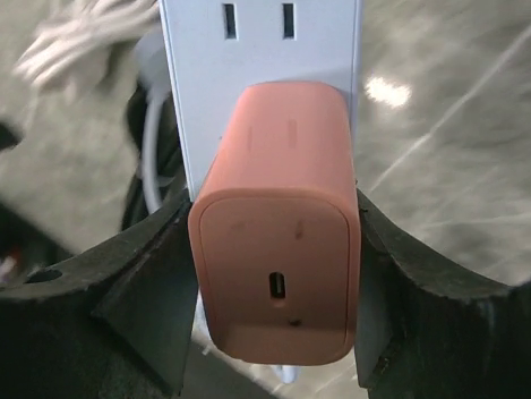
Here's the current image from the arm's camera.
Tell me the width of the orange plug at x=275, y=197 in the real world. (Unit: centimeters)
3.2 cm
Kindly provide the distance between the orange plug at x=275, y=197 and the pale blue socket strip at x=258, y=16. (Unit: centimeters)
4.4 cm
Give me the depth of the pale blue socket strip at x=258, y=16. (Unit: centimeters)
10.0 cm
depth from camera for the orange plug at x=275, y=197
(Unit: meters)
0.078 m
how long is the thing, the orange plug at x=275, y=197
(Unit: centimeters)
6.4 cm
